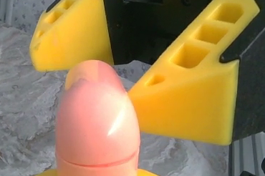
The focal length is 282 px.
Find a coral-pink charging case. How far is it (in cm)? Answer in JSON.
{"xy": [97, 126], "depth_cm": 6.3}
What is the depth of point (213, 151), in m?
0.56
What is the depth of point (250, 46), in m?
0.09
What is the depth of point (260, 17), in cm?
9.3
